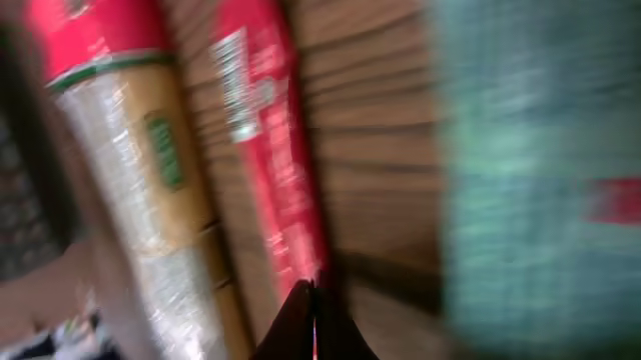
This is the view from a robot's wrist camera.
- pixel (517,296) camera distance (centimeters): 6.9
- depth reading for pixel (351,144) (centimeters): 8.8
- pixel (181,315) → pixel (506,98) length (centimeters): 15.4
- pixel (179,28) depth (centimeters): 13.2
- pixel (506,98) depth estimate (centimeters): 6.0
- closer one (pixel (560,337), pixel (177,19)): pixel (560,337)
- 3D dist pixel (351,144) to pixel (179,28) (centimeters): 9.4
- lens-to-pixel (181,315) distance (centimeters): 15.0
